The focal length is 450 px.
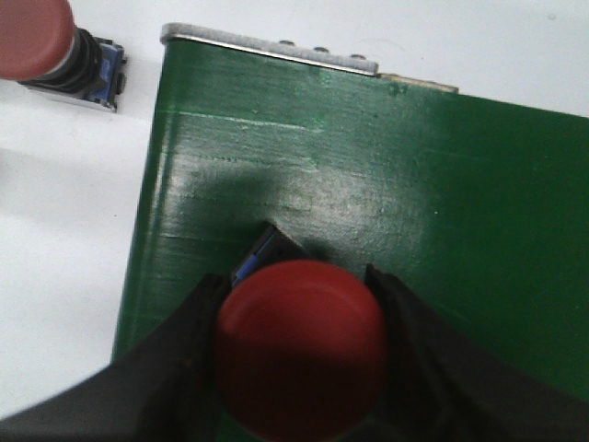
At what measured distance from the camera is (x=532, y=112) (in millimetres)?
175

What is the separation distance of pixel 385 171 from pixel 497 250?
5.3cm

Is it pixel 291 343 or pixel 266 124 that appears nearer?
pixel 291 343

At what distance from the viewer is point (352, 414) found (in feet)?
0.33

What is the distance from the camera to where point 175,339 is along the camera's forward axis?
0.09 meters

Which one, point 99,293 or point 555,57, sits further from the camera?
point 555,57

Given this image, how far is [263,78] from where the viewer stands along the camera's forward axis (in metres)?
0.17

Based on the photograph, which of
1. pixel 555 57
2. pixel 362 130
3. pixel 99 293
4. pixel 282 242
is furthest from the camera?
pixel 555 57

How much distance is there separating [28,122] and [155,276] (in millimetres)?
122

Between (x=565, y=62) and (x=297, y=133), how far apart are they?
7.00 inches

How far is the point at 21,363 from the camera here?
0.23 metres

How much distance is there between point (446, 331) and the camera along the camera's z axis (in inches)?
3.58

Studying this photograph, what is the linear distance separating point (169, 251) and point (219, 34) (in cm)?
8.1

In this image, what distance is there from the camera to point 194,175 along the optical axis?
16.5 cm

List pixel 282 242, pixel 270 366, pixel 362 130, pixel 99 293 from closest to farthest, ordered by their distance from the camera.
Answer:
pixel 270 366, pixel 282 242, pixel 362 130, pixel 99 293

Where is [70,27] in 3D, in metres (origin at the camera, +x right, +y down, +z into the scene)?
(-0.079, -0.060, 0.159)

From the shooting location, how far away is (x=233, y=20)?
0.773 feet

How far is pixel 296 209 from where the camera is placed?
0.552 feet

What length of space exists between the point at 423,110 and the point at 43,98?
0.602 ft

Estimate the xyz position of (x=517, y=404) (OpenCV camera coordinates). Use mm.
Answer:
(32, 29, 65)

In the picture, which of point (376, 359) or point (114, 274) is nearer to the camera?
point (376, 359)

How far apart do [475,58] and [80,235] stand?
0.23 metres

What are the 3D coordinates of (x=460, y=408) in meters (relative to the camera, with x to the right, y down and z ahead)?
(0.026, 0.032, 0.070)
